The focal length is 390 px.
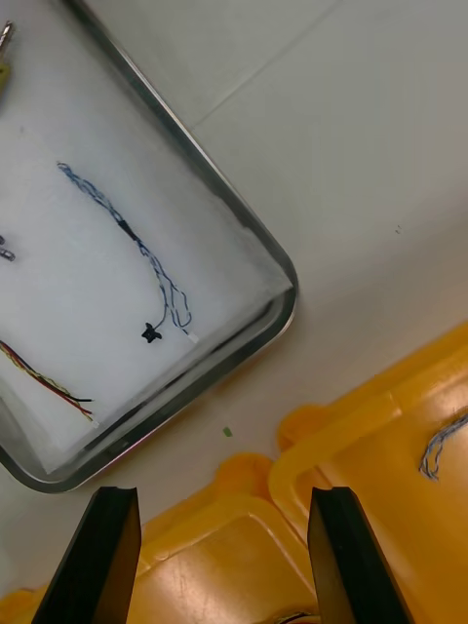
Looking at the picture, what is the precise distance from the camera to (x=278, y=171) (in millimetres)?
261

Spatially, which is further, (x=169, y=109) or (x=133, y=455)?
(x=133, y=455)

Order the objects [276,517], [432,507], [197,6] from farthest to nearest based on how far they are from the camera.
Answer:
[432,507] > [197,6] > [276,517]

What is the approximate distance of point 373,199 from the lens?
10.13 inches

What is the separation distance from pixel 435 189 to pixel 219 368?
0.185 m

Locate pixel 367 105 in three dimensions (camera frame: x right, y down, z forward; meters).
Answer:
(0.092, -0.134, 0.249)

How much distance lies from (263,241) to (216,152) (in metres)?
0.069

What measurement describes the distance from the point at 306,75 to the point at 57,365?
272 mm

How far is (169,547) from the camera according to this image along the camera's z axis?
239 millimetres

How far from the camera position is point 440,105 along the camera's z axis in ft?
0.799

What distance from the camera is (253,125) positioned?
0.847 feet

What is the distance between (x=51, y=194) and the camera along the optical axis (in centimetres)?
27.7

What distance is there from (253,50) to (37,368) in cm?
27.6

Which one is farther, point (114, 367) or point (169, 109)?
point (114, 367)

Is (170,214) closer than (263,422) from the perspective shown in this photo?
Yes

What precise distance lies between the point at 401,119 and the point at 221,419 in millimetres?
243

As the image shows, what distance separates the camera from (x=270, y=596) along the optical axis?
0.308 m

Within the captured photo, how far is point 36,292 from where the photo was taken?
0.948 feet

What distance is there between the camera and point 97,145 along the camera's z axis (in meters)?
0.269

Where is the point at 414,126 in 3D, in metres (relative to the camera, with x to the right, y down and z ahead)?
(0.123, -0.121, 0.247)

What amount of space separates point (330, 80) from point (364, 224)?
0.096 m

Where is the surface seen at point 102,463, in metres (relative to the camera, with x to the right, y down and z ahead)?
(-0.087, 0.108, 0.273)

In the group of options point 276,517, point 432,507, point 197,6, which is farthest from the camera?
point 432,507
